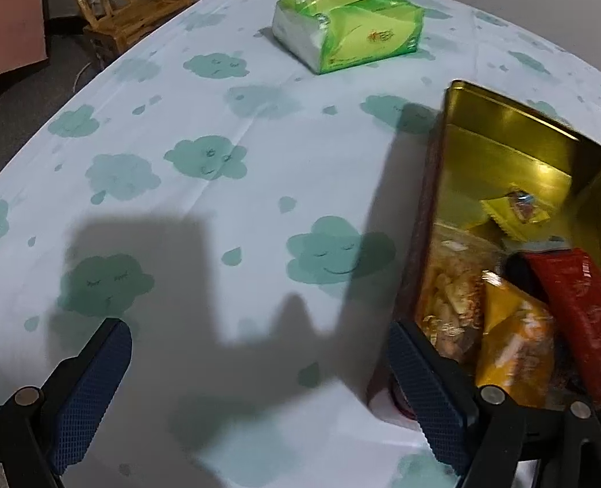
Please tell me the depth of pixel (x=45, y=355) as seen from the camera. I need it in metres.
~0.168 metres
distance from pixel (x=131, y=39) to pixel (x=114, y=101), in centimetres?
~99.7 centimetres
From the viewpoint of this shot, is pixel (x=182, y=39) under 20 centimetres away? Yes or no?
no
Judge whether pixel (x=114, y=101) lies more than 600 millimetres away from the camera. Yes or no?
no
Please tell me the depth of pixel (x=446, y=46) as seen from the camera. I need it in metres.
~0.348 metres
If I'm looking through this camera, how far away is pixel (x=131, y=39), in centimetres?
~98.7 centimetres
